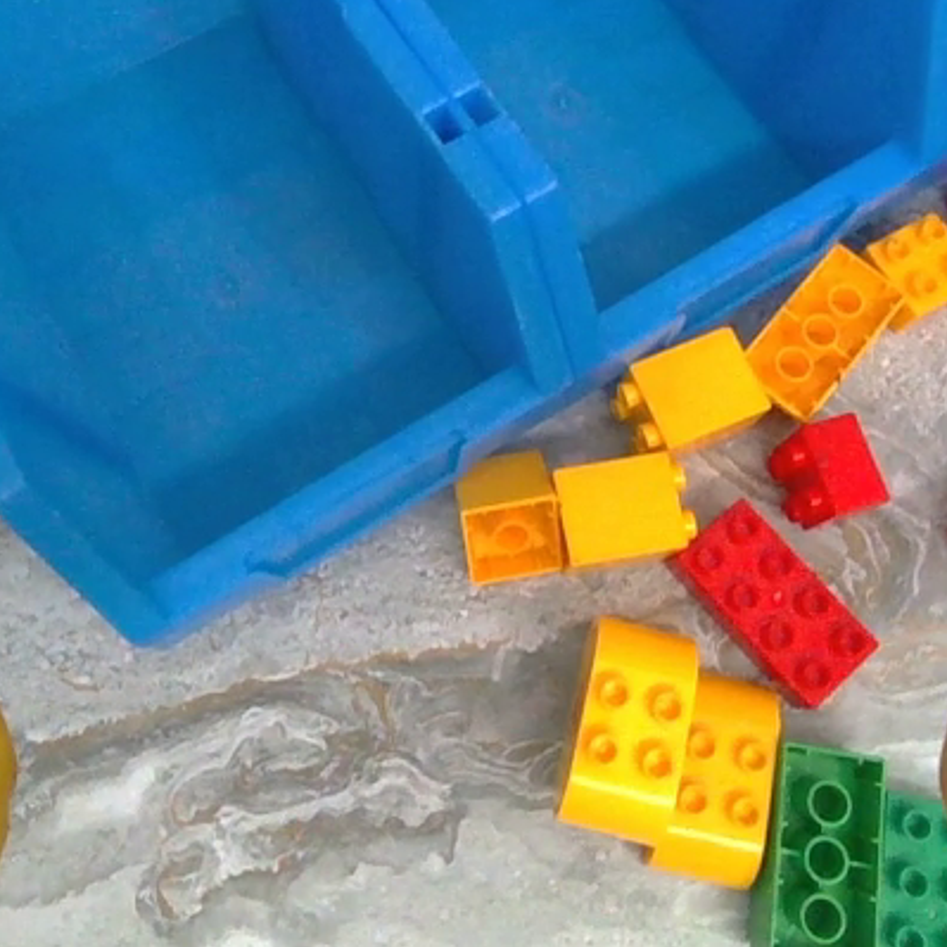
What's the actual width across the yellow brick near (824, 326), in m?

Close to 0.031 metres.

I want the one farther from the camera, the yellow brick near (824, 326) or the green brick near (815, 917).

The more distant is the yellow brick.

